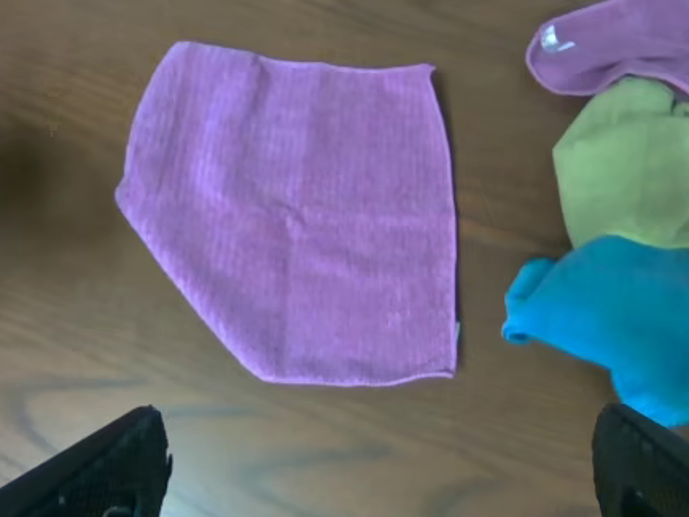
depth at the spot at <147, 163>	46.2 centimeters.
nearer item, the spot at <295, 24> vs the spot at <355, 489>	The spot at <355, 489>.
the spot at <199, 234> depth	44.7 centimeters.
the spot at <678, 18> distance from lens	48.3 centimeters.
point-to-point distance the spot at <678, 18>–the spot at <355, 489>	52.6 centimeters.
